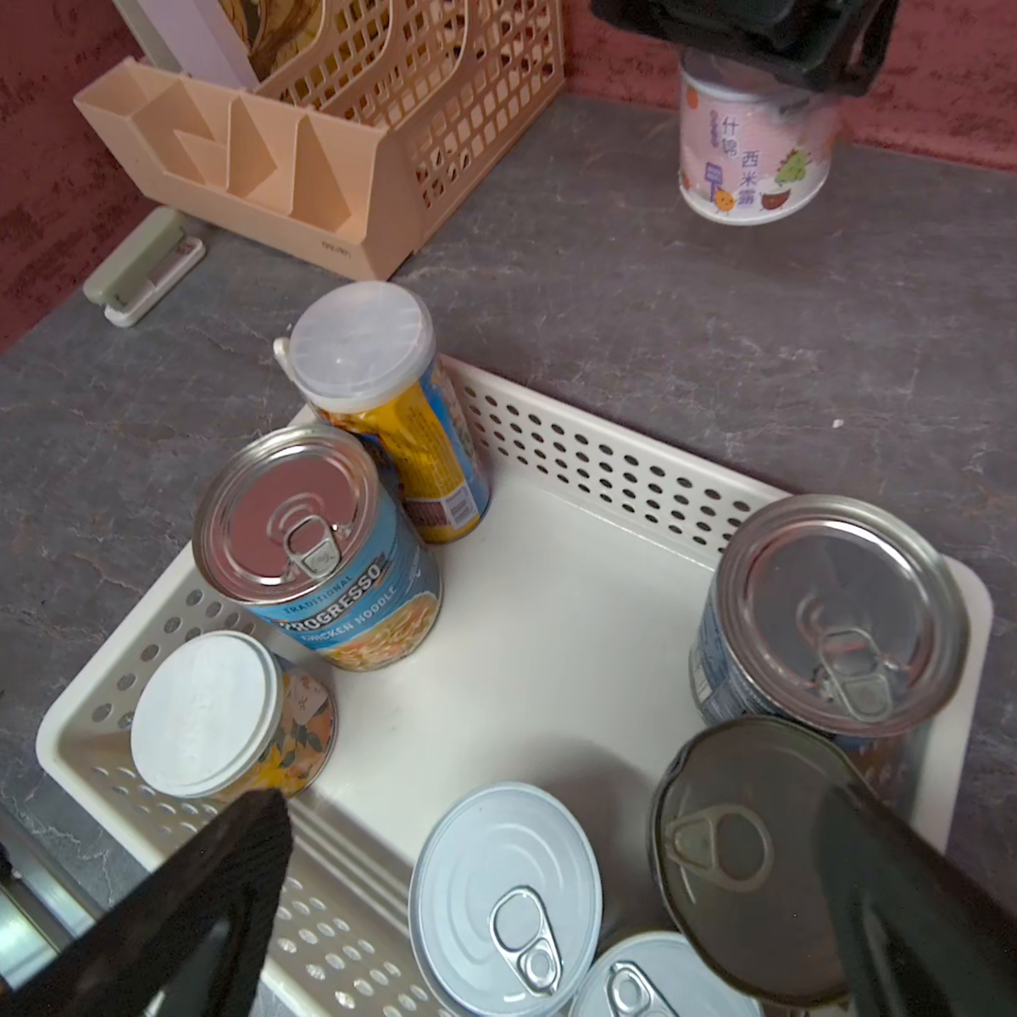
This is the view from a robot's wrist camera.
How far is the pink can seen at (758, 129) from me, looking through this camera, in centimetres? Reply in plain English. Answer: Looks like 27.5 cm.
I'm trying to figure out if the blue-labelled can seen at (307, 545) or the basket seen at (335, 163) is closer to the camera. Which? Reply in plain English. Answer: The blue-labelled can is closest.
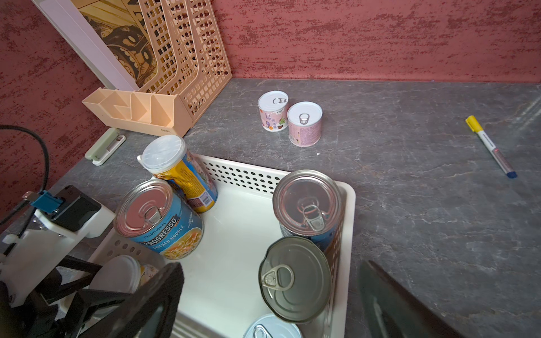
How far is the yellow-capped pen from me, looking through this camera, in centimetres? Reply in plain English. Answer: Looks like 38.7 cm.
